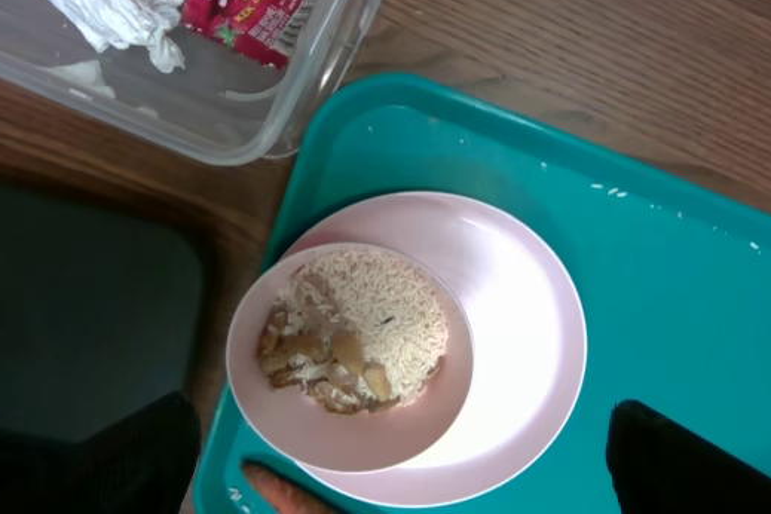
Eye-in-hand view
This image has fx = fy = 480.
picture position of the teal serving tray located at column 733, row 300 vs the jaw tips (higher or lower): Higher.
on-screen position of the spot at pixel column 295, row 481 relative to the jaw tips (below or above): Below.
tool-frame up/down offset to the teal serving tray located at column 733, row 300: 84mm down.
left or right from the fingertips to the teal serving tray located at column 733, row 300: Right.
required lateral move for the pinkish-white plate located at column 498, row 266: Right.
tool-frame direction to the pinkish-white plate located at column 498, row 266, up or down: Down.
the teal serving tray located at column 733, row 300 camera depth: 291mm.
